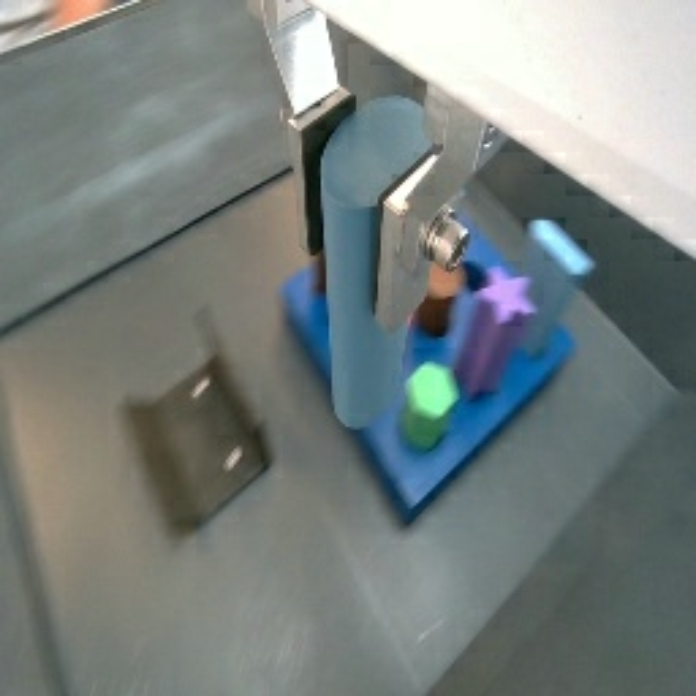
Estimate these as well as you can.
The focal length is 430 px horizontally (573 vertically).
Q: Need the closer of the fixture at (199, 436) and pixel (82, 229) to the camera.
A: The fixture at (199, 436)
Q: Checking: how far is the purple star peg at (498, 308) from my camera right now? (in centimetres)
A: Approximately 33.7 cm
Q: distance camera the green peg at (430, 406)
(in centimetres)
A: Approximately 35.5 cm
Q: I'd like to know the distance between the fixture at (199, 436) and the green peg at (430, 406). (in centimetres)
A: Approximately 24.2 cm
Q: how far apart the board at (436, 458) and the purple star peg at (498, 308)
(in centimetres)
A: Approximately 12.0 cm
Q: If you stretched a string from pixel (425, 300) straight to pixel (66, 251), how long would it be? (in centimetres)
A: Approximately 43.7 cm
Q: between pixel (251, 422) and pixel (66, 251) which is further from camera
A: Pixel (66, 251)
